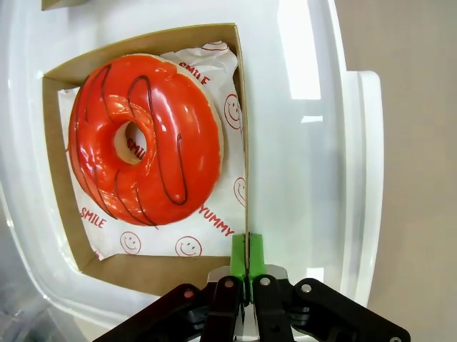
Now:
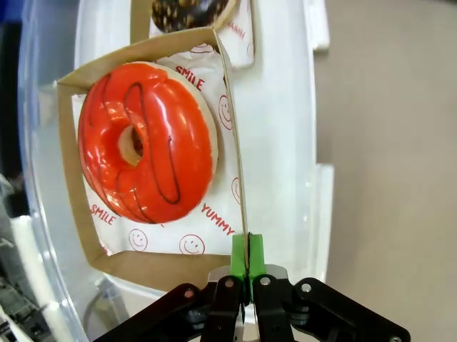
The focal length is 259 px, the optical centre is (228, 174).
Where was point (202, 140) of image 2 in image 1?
moved
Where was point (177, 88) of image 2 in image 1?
moved
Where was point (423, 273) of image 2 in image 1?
out of view
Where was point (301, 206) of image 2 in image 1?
[317, 151]
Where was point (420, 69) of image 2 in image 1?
out of view
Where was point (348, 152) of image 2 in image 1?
[381, 56]
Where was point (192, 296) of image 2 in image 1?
on the gripper
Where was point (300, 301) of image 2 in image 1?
on the gripper
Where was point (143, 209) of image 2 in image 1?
moved
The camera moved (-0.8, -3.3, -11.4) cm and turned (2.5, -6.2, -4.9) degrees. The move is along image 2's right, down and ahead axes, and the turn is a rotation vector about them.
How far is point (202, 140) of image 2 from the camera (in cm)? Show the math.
In image 1: it moved, so can't triangulate
Depth: about 11.7 cm
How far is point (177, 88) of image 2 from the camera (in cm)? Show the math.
In image 1: it moved, so can't triangulate
Depth: about 11.2 cm
